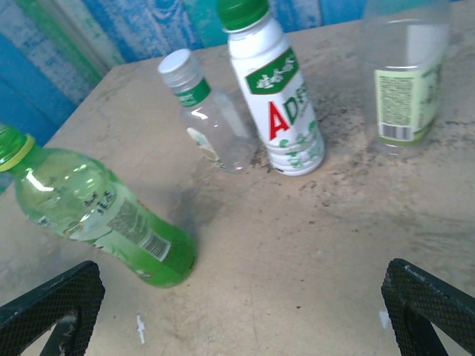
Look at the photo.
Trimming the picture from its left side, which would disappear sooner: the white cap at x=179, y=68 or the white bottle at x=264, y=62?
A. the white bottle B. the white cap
B
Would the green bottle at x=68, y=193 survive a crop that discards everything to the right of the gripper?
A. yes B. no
A
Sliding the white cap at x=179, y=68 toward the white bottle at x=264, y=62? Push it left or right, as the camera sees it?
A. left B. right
B
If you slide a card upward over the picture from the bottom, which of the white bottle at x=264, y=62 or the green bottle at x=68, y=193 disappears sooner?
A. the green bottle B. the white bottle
A
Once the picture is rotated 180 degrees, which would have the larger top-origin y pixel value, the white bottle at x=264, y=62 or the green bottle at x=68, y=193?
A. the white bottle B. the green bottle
A
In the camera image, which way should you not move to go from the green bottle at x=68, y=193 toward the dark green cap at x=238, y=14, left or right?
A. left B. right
A
